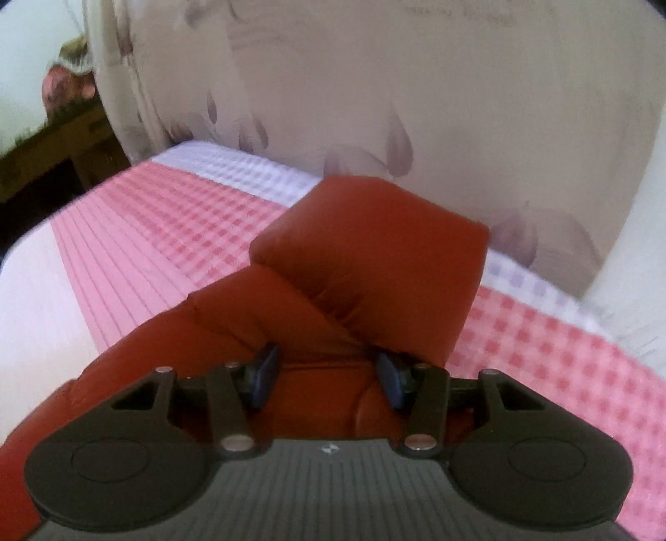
Question: Could you figure out which of the spot at pixel column 151, row 80 and the flowered curtain at column 375, row 91 is farther away?
Answer: the spot at pixel column 151, row 80

Question: Could you figure out which of the spot at pixel column 495, row 166 and the spot at pixel column 489, row 496 is farther away?
Answer: the spot at pixel column 495, row 166

Question: Could you figure out which of the spot at pixel column 431, row 120 and the spot at pixel column 478, row 63 is farther away?
Answer: the spot at pixel column 431, row 120

Question: Could you figure out which of the spot at pixel column 331, row 142 and the spot at pixel column 204, row 489 is farther away?
Answer: the spot at pixel column 331, row 142

Question: If you measured straight from the flowered curtain at column 375, row 91 to the spot at pixel column 331, row 142 with a ruler, what would you get? A rough figure will do.
Answer: 4 inches

